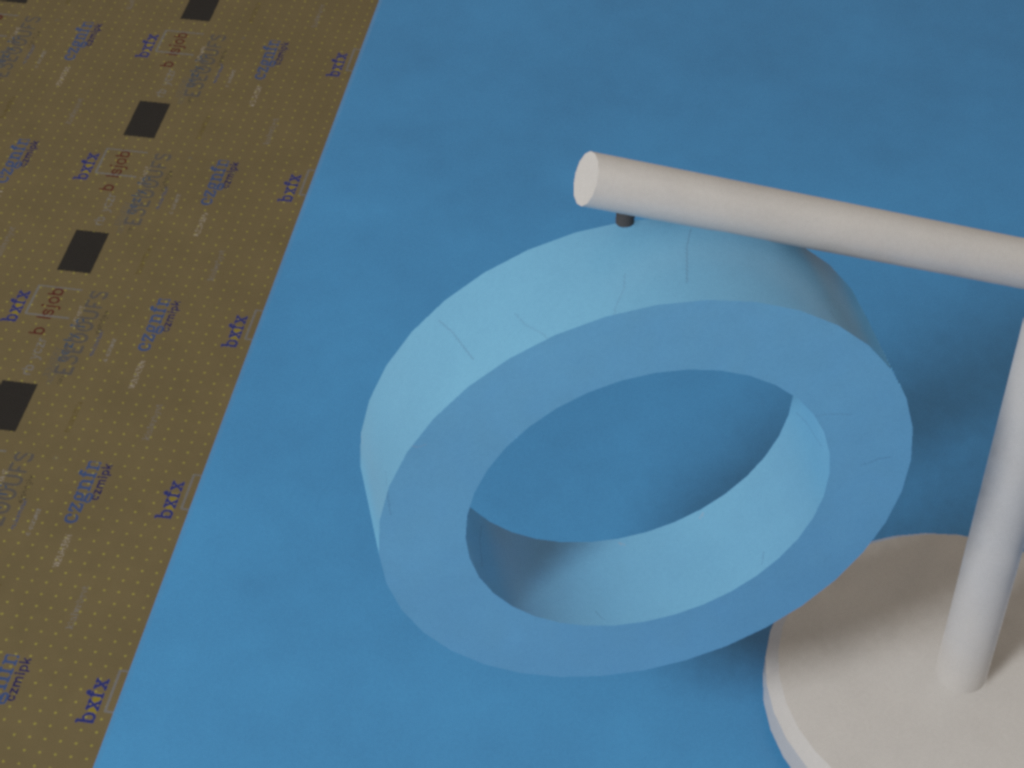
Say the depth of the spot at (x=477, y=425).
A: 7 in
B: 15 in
B
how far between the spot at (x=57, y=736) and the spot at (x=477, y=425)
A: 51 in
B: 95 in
A
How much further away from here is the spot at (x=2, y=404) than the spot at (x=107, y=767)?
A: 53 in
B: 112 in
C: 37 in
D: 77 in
A
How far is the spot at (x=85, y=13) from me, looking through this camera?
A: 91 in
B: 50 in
A
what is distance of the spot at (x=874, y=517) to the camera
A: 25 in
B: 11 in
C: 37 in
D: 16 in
D
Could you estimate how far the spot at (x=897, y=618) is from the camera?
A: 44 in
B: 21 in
B
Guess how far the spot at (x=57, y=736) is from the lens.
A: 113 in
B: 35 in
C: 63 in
C
